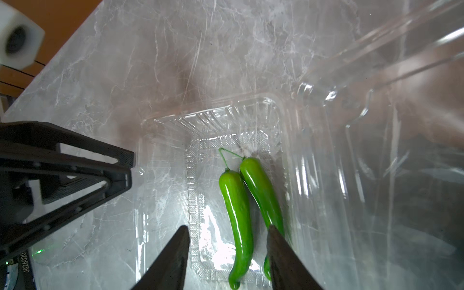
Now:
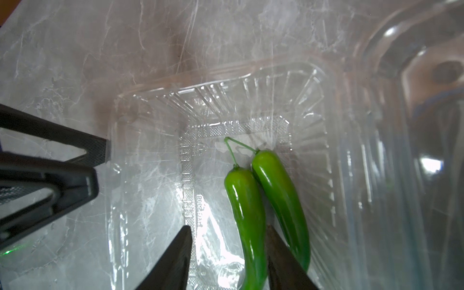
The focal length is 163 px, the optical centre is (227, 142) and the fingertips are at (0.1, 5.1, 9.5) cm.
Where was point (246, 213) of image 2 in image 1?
[236, 207]
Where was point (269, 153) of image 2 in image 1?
[252, 159]
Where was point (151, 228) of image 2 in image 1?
[163, 223]
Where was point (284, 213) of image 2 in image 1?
[265, 207]
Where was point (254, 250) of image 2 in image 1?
[242, 238]
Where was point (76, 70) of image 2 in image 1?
[104, 99]
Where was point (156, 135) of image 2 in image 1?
[167, 147]
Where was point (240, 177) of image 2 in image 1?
[231, 177]
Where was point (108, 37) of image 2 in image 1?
[130, 73]
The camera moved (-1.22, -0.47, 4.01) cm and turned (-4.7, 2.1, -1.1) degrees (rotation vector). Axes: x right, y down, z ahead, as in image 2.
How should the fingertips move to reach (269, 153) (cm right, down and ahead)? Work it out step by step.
In image 1: (252, 159)
Lens distortion: small
With the camera's turn undone = (252, 159) rotated by (4.7, -2.1, 1.1) degrees = (246, 146)
Parallax in x = 246 − 269 = -23 px
Pixels from centre = 246 − 227 = 19 px
Depth = (focal length × move right − pixels from centre × move ahead) / parallax = (163 × (-1.22) − 19 × 4.01) / (-23) = (-198.86 − 76.19) / (-23) = -275.05 / (-23) = 12.0 cm
Right of the camera = (x − centre x) × depth / focal length = (269 − 227) × 12.0 / 163 = 3.1 cm
Down from the camera = (y − centre y) × depth / focal length = (153 − 142) × 12.0 / 163 = 0.8 cm
From the fingertips = (right, down, depth) − fingertips = (3.1, 0.8, 12.0) − (0.1, 5.1, 9.5) = (3.0, -4.3, 2.5) cm
Between the fingers? no
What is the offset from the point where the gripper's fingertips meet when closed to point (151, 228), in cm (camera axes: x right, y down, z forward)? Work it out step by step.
In image 1: (163, 223)
Lens distortion: small
With the camera's turn undone = (163, 223) rotated by (4.7, -2.1, 1.1) degrees = (157, 207)
Parallax in y = 207 − 228 = -21 px
Pixels from centre = 207 − 142 = 65 px
Depth = (focal length × move down − pixels from centre × move ahead) / parallax = (163 × (-0.47) − 65 × 4.01) / (-21) = (-76.61 − 260.65) / (-21) = -337.26 / (-21) = 16.1 cm
Right of the camera ≈ -7.5 cm
Down from the camera ≈ 8.0 cm
From the fingertips = (right, down, depth) − fingertips = (-7.5, 8.0, 16.1) − (0.1, 5.1, 9.5) = (-7.6, 2.9, 6.6) cm
Between the fingers? no
